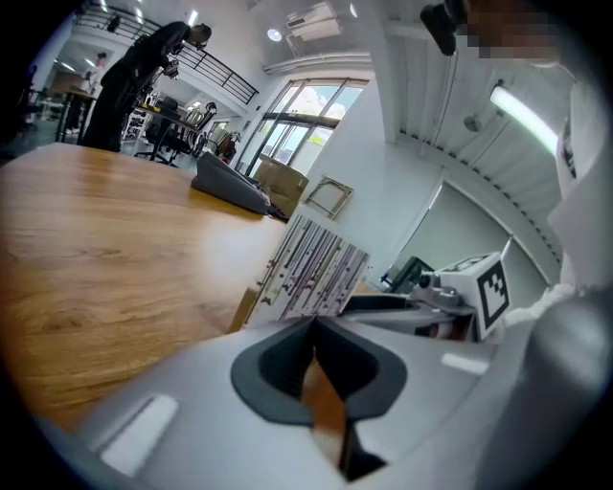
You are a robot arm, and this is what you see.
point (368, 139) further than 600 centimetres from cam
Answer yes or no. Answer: no
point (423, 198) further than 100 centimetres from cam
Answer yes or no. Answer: yes
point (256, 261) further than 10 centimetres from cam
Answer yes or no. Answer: yes
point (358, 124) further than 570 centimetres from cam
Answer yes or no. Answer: no
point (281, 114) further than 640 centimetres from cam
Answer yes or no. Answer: no
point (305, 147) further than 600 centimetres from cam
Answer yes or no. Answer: no
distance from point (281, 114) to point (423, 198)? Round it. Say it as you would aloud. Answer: four hundred sixty-six centimetres
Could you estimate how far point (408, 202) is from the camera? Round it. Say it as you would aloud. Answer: two hundred eleven centimetres
